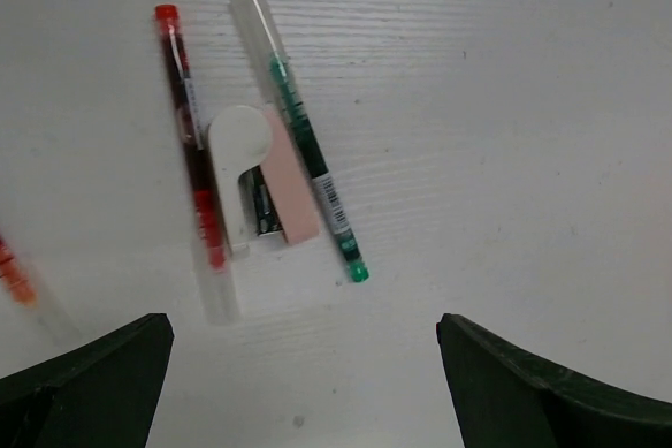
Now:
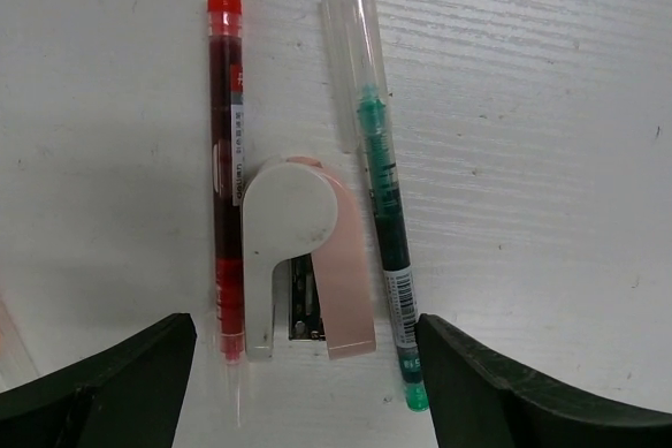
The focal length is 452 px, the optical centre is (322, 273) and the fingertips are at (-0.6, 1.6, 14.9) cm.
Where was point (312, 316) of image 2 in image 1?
[270, 214]
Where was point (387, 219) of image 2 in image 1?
[305, 140]
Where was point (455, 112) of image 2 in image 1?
[333, 63]
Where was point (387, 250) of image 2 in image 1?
[310, 162]
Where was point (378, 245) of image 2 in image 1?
[303, 161]
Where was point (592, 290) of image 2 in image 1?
[455, 171]
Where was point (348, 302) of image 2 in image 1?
[292, 199]
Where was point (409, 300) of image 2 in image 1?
[334, 196]
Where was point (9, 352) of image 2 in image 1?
[44, 304]
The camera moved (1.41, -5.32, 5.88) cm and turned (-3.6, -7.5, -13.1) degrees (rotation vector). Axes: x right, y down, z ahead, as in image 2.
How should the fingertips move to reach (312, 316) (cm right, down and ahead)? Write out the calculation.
In image 1: (270, 214)
Lens distortion: small
Without the rotation = (270, 214) rotated by (3.6, 7.5, 13.1) degrees = (347, 182)
Parallax in y = 182 - 316 = -134 px
Pixels from centre = 182 - 273 = -91 px
Depth = (focal length · move down - pixels from centre · move ahead) / parallax = (452 · (-5.32) - (-91) · 5.88) / (-134) = (-2404.64 - (-535.08)) / (-134) = -1869.56 / (-134) = 14.0 cm
Right of the camera = (x - centre x) · depth / focal length = (312 - 322) · 14.0 / 452 = -0.3 cm
Down from the camera = (y - centre y) · depth / focal length = (316 - 273) · 14.0 / 452 = 1.3 cm
Offset = (right, down, depth) - fingertips = (-0.3, 1.3, 14.0) - (-0.6, 1.6, 14.9) = (0.3, -0.3, -0.9) cm
Between the fingers? maybe
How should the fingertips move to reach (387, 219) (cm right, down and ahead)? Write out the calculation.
In image 1: (305, 140)
Lens distortion: small
Without the rotation = (305, 140) rotated by (3.6, 7.5, 13.1) degrees = (399, 114)
Parallax in y = 114 - 219 = -105 px
Pixels from centre = 114 - 273 = -159 px
Depth = (focal length · move down - pixels from centre · move ahead) / parallax = (452 · (-5.32) - (-159) · 5.88) / (-105) = (-2404.64 - (-934.92)) / (-105) = -1469.72 / (-105) = 14.0 cm
Right of the camera = (x - centre x) · depth / focal length = (387 - 322) · 14.0 / 452 = 2.0 cm
Down from the camera = (y - centre y) · depth / focal length = (219 - 273) · 14.0 / 452 = -1.7 cm
Offset = (right, down, depth) - fingertips = (2.0, -1.7, 14.0) - (-0.6, 1.6, 14.9) = (2.6, -3.3, -0.9) cm
Between the fingers? no
